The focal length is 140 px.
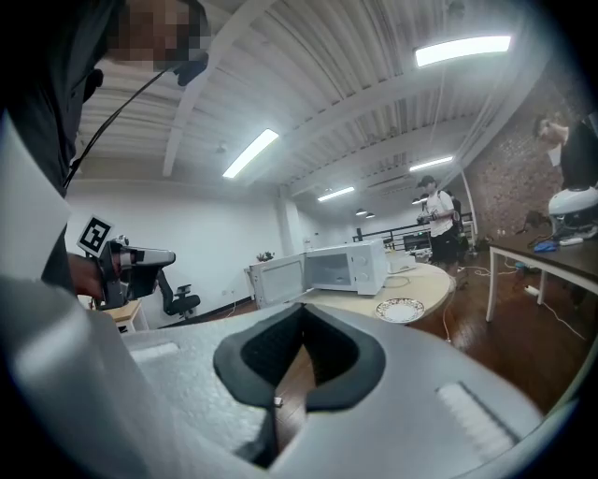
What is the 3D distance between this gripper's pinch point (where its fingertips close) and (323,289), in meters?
0.80

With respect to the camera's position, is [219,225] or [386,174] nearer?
[219,225]

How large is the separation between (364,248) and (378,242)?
0.608 ft

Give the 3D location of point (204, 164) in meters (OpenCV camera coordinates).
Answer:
(-1.986, -1.438, 2.340)

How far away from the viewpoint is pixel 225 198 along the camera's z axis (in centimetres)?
294.9

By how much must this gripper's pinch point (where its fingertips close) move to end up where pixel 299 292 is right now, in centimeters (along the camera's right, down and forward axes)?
(-1.3, 28.6, 70.7)

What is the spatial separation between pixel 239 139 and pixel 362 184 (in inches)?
167.41

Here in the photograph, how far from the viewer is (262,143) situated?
5.053 feet

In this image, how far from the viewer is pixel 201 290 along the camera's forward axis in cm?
223.6

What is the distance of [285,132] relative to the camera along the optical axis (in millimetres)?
2093

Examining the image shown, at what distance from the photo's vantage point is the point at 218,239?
8.867 ft

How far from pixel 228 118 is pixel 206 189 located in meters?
1.63

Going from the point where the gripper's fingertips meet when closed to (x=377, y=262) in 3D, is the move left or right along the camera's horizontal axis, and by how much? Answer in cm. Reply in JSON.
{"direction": "right", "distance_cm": 36.2}

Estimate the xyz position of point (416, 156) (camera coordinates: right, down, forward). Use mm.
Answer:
(3326, -2317, 3183)

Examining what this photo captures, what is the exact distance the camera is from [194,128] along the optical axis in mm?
1482

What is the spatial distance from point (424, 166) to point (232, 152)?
4.29 m

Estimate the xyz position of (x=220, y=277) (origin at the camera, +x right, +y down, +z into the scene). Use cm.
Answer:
(-166.9, 85.1, 259.7)

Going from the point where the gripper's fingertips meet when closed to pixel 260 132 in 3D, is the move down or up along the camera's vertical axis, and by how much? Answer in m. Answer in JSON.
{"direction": "up", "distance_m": 1.747}

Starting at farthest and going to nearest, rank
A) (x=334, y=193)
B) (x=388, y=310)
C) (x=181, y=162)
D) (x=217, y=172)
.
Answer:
(x=334, y=193) > (x=217, y=172) > (x=181, y=162) > (x=388, y=310)

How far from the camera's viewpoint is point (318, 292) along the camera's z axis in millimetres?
818

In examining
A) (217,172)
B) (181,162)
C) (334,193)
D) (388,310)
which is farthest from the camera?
(334,193)

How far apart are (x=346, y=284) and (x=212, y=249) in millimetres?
2769

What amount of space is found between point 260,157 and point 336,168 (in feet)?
6.08

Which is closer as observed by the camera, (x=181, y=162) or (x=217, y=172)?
(x=181, y=162)

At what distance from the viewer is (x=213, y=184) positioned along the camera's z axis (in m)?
2.74

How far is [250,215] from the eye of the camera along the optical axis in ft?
11.27
